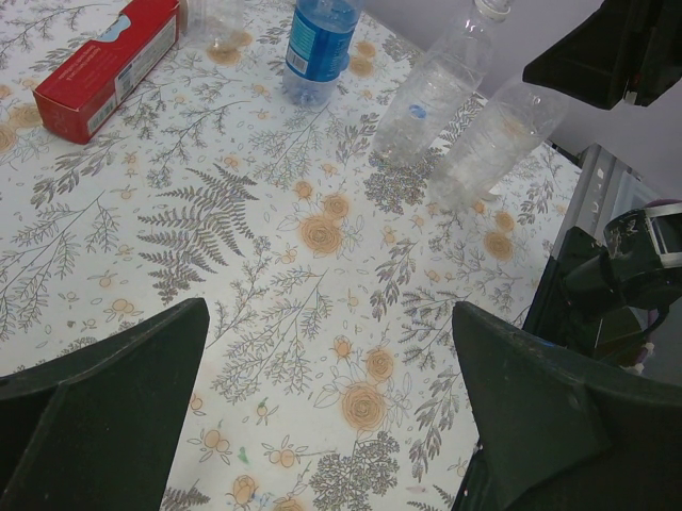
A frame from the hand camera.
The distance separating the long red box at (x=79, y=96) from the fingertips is 0.348 m.
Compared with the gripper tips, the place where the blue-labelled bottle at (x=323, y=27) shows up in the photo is higher.
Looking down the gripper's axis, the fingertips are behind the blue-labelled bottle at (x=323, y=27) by 0.354 m.
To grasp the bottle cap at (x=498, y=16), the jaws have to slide right.
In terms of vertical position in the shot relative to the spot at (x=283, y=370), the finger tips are further up.
